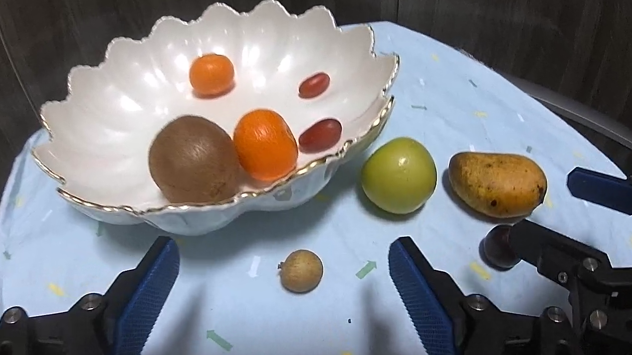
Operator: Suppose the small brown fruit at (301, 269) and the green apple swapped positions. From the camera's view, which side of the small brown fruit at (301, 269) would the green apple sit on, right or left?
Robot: Left.
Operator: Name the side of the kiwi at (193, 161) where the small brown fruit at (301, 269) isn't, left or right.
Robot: Left.
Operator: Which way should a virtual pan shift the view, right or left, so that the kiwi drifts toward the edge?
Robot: Right.
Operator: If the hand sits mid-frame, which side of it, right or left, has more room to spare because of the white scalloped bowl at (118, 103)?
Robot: Right.
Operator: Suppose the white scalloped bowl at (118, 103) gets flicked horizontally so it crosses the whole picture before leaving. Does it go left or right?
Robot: Right.
